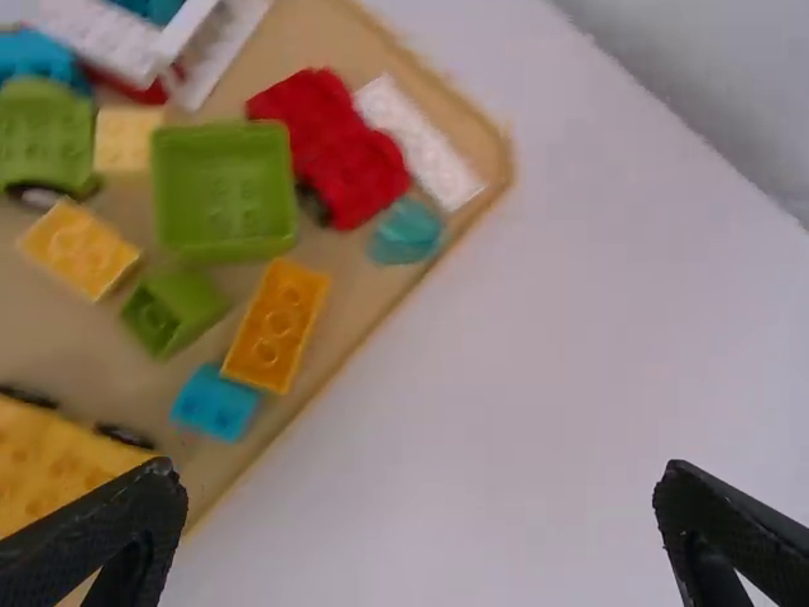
Looking down the gripper's axis, the fingertips are behind the smaller yellow brick located at <80, 247> by 15.9 cm.
The lateral move that lines the hand up with the green open box located at <225, 190> is 9.8 cm to the left.
Checking the white plate located at <420, 142> against the small green block located at <175, 307>, the one nearer my gripper is the small green block.
The sideways correction needed to align the end effector with the blue brick located at <216, 402> is 9.3 cm to the left.
Laterally, the orange-yellow brick located at <274, 326> lies away from the gripper tips by 7.1 cm to the left.
Relative to my fingers, the smaller yellow brick located at <80, 247> is on my left.
The fingertips would come level with the blue brick located at <216, 402> after a forward move of 11.6 cm.
